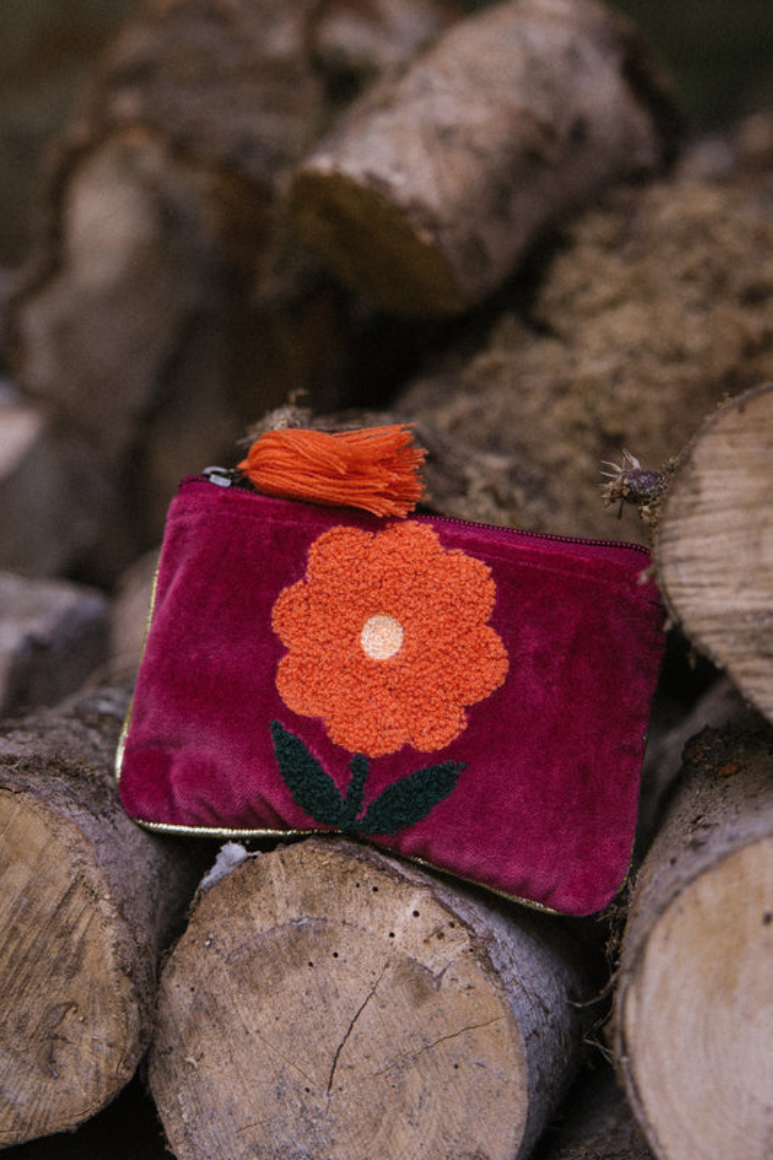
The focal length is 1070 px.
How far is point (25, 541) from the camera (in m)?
0.649
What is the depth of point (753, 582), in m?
0.284
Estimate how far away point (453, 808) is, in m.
0.347
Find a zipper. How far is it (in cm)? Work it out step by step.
Position in the image: (554, 537)
Edges: (189, 476), (646, 554)
Apparent size = sqrt((646 - 189)^2 + (554 - 476)^2) = 464 px
Real size ≈ 16.9 cm
Depth = focal length * real size / apparent size = 1070 * 16.9 / 464 = 39.0 cm
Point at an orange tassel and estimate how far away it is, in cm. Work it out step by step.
Position in the image: (340, 467)
Edges: (241, 461), (419, 473)
Apparent size = sqrt((419 - 241)^2 + (473 - 461)^2) = 178 px
Real size ≈ 6.1 cm
Depth = focal length * real size / apparent size = 1070 * 6.1 / 178 = 36.7 cm
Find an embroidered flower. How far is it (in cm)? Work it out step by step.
Position in the image: (389, 638)
Edges: (363, 531), (412, 746)
Apparent size = sqrt((412 - 363)^2 + (746 - 531)^2) = 221 px
Real size ≈ 7.3 cm
Depth = focal length * real size / apparent size = 1070 * 7.3 / 221 = 35.3 cm
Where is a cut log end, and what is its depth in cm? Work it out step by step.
Position in the image: (373, 244)
Edges: (296, 179), (459, 312)
Apparent size = sqrt((459 - 296)^2 + (312 - 179)^2) = 210 px
Real size ≈ 10.0 cm
Depth = focal length * real size / apparent size = 1070 * 10.0 / 210 = 51.0 cm
